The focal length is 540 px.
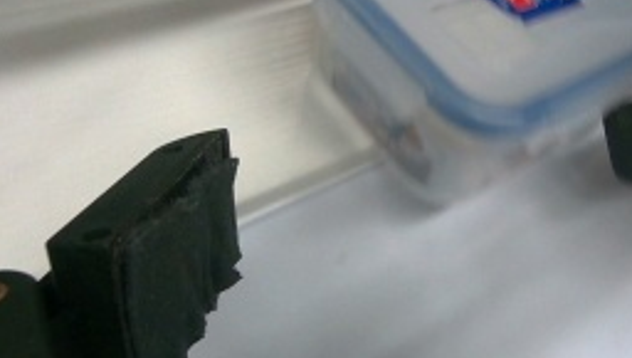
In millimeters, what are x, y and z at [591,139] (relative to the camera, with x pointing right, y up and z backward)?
(121, 17, -220)

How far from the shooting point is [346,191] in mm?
191

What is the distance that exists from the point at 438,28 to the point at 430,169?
0.041m

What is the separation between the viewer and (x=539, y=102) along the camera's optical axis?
0.447 feet

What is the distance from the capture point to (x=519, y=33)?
153 millimetres

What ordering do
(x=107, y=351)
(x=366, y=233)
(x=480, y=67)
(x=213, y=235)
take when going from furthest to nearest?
1. (x=366, y=233)
2. (x=480, y=67)
3. (x=213, y=235)
4. (x=107, y=351)

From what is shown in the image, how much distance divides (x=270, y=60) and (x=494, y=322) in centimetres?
12.3

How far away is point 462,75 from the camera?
0.456 ft

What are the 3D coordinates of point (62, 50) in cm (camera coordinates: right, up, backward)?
(-8.5, 4.4, -19.4)

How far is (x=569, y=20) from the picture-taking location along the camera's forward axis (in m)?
0.160

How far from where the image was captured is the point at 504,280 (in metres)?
0.177

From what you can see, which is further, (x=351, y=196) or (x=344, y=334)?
(x=351, y=196)

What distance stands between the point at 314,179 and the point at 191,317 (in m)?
0.102

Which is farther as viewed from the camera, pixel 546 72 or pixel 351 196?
pixel 351 196

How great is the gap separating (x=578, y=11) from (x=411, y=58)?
0.229 ft

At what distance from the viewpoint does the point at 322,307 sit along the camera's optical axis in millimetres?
166

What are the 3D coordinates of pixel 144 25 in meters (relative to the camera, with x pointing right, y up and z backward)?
(-0.062, 0.057, -0.206)

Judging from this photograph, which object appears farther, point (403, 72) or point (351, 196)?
point (351, 196)

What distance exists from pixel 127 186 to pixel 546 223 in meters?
0.158

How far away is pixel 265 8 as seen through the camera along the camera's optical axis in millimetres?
221

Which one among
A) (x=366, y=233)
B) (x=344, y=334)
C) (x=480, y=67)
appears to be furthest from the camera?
(x=366, y=233)

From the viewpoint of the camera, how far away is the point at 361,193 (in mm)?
191

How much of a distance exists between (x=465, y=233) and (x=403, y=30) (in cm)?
7.8
